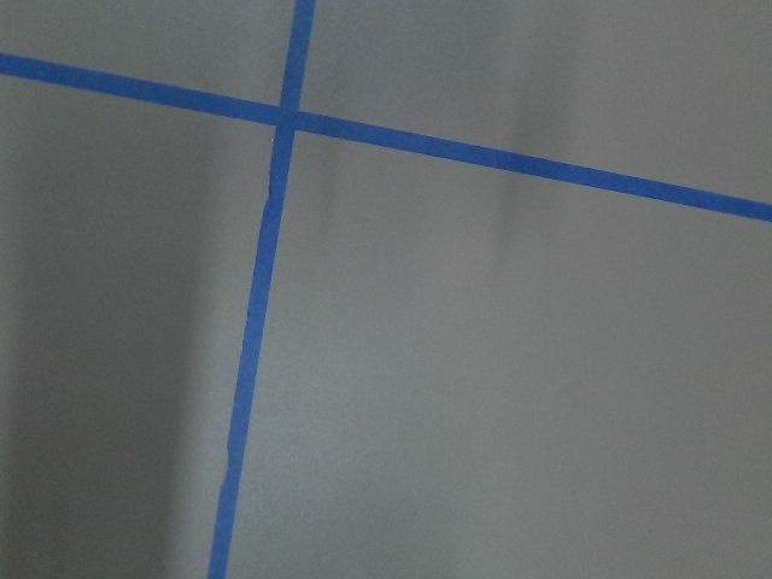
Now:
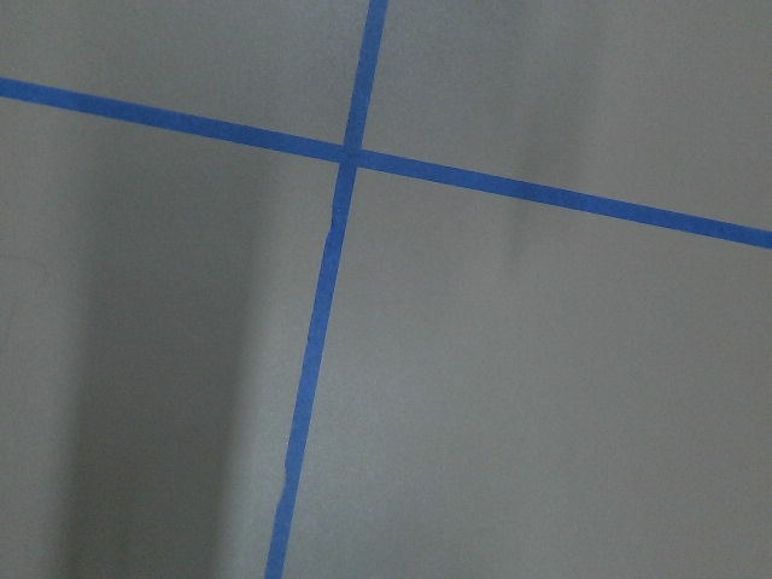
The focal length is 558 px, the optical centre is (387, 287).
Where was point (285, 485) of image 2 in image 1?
[228, 467]
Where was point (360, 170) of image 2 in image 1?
[298, 133]
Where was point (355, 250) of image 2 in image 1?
[295, 219]
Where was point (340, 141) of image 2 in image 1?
[276, 102]
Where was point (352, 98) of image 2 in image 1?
[288, 55]
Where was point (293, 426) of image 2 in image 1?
[235, 406]
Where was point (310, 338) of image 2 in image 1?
[250, 313]
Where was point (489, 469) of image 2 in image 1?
[441, 446]
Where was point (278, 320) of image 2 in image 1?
[214, 295]
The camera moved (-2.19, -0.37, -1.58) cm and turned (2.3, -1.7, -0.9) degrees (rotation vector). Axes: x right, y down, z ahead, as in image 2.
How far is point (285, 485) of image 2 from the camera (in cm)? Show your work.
Match in image 1: (228, 467)
Lens distortion: small
Corrected for the turn = (228, 467) rotated by (-2.3, 1.7, 0.9) degrees = (241, 488)
Parallax in x = 241 - 285 = -44 px
Pixels from centre = 241 - 387 = -146 px
Depth = (focal length * move right - pixels from centre * move ahead) / parallax = (558 * (-2.19) - (-146) * (-1.58)) / (-44) = (-1222.02 - 230.68) / (-44) = -1452.7 / (-44) = 33.0 cm
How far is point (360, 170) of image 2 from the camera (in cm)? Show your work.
Match in image 1: (298, 133)
Lens distortion: small
Corrected for the turn = (298, 133) rotated by (-2.3, 1.7, 0.9) degrees = (318, 156)
Parallax in x = 318 - 360 = -42 px
Pixels from centre = 318 - 387 = -69 px
Depth = (focal length * move right - pixels from centre * move ahead) / parallax = (558 * (-2.19) - (-69) * (-1.58)) / (-42) = (-1222.02 - 109.02) / (-42) = -1331.04 / (-42) = 31.7 cm
